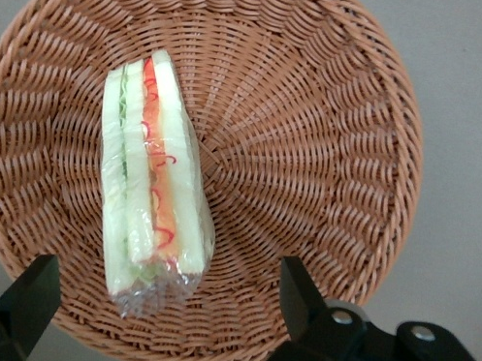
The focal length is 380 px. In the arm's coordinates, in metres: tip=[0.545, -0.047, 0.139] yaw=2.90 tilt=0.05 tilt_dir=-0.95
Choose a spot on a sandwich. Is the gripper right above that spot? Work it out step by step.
Sandwich: at (151, 186)
Going straight down, the gripper lands at: (176, 246)
Error right in the image: about -0.014 m
Error up in the image: about 0.024 m
Image right, in the arm's axes = (cos(yaw), sin(yaw)) = (cos(2.90), sin(2.90)) = (-0.971, 0.239)
Image up, in the arm's axes = (-sin(yaw), cos(yaw)) = (-0.239, -0.971)
Move = error right * image right + error up * image up = -0.014 * (-0.971, 0.239) + 0.024 * (-0.239, -0.971) = (0.008, -0.027) m
Goal = tip + move = (0.545, -0.047) + (0.008, -0.027) = (0.553, -0.074) m
Distance to move = sqrt(0.008^2 + (-0.027)^2) = 0.028 m
Lined up (within 0.02 m)? 0.028 >= 0.02, so no
